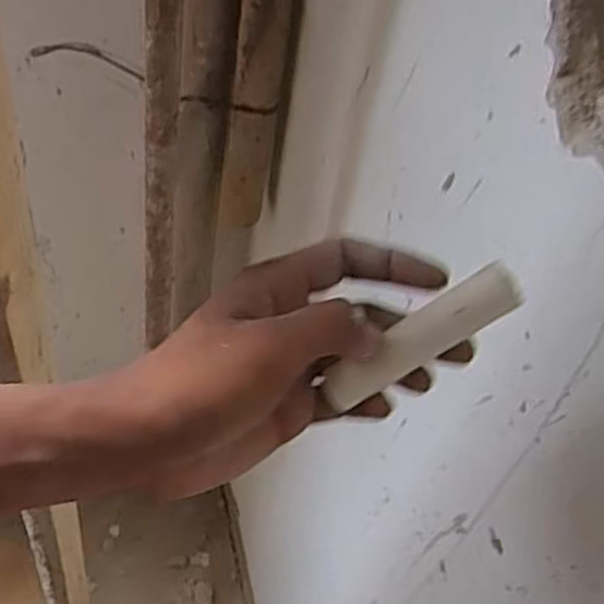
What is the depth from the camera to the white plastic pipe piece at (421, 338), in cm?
29.7
